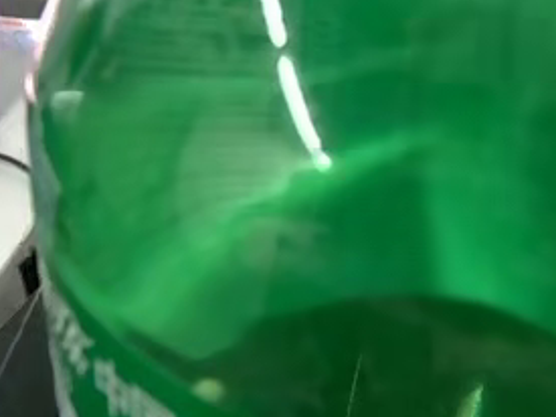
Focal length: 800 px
A straight line from the surface at column 7, row 375 to the surface at column 219, row 219 would be 2.9 centimeters long.
The distance separating the surface at column 383, row 150 and the surface at column 476, row 225 is roughly 0.8 centimeters.
Measured from the camera, the surface at column 7, row 375 is 7.0 centimeters away.
